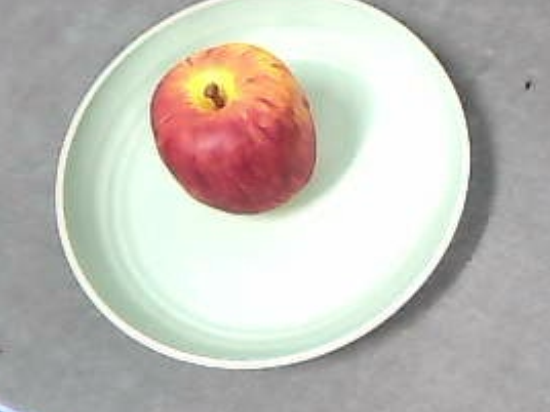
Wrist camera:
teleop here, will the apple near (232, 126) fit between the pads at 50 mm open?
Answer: No.
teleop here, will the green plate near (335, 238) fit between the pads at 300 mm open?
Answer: Yes.
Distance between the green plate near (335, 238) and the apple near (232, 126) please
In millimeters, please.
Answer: Roughly 77 mm.
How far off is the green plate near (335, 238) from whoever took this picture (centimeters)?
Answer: 44 cm.
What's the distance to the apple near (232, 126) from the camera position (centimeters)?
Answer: Roughly 39 cm.
